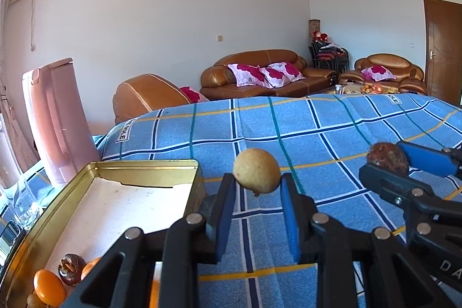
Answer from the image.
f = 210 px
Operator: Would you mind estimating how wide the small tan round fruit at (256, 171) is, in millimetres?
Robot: Around 29 millimetres across.
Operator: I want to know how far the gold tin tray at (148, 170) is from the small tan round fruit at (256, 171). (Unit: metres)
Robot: 0.201 metres
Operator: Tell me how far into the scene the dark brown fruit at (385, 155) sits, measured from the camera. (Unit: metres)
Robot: 0.122 metres from the camera.
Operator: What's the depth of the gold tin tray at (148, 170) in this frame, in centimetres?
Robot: Maybe 24.5 centimetres.
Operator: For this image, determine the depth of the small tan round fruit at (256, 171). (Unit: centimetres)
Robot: I'd estimate 11.1 centimetres.
